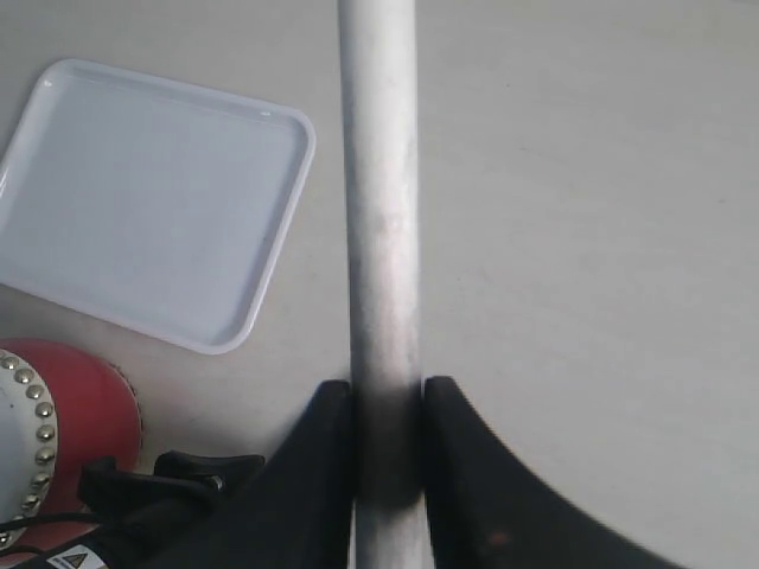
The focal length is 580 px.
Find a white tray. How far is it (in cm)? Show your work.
Position in the image: (151, 189)
Edge pixels: (104, 318), (182, 83)
Apparent size = sqrt((182 - 104)^2 + (318 - 83)^2) = 248 px
True size: about 19.9 cm
Depth = focal length * true size / apparent size = 580 * 19.9 / 248 = 46.5 cm
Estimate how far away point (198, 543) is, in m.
0.066
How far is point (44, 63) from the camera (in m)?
0.523
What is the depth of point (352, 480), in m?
0.105
